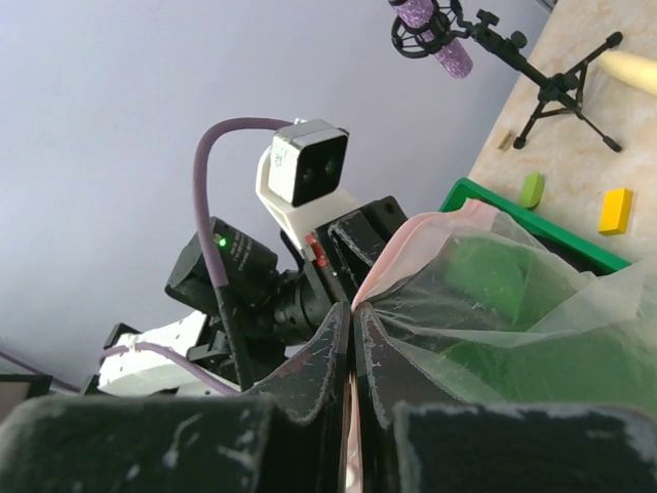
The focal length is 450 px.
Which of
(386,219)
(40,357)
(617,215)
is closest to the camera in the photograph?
(386,219)

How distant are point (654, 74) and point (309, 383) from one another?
556 millimetres

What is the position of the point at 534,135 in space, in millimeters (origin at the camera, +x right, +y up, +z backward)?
(318, 172, -659)

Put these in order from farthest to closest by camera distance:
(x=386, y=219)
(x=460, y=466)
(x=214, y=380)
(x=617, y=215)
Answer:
(x=617, y=215)
(x=214, y=380)
(x=386, y=219)
(x=460, y=466)

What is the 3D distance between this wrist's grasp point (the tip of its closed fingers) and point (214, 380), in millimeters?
274

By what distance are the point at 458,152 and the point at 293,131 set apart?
65.5cm

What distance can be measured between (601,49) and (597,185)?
8.11 inches

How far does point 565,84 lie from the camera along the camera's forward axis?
553mm

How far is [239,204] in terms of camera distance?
0.769 m

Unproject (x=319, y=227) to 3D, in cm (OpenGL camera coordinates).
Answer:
(-0.4, 1.1, -25.3)

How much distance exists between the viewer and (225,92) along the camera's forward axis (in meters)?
0.728

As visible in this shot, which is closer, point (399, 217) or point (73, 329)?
point (399, 217)

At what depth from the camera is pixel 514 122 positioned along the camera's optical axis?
716 mm

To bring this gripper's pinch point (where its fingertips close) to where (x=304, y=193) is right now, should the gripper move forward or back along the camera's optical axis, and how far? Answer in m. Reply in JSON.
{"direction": "forward", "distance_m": 0.113}

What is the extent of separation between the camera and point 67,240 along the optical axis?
2.380 ft

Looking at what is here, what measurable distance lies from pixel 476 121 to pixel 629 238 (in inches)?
18.19

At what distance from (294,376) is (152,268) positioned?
28.84 inches

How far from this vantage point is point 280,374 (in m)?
0.089

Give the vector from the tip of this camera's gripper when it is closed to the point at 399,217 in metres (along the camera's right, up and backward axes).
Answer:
(0.035, 0.039, -0.120)

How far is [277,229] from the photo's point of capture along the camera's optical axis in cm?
78.9

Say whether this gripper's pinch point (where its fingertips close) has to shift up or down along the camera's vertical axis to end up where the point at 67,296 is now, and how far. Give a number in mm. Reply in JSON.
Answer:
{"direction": "down", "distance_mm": 58}

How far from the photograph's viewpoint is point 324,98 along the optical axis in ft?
2.505

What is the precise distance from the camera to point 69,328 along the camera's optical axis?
2.467 feet

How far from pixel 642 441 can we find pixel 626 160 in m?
0.563

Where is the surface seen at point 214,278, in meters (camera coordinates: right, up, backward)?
(-0.070, -0.020, -0.281)

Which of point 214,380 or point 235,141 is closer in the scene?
point 214,380

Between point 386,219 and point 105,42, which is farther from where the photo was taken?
point 105,42
